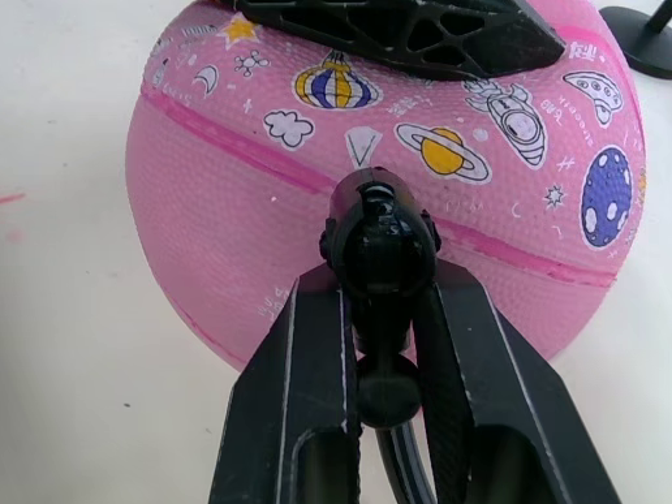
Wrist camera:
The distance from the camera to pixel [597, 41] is 5.6 in.
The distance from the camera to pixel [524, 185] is 4.7 in.
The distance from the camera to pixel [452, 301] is 3.1 in.
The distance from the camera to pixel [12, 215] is 9.3 in.
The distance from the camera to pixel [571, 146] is 5.0 in.
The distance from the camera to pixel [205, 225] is 5.3 in.
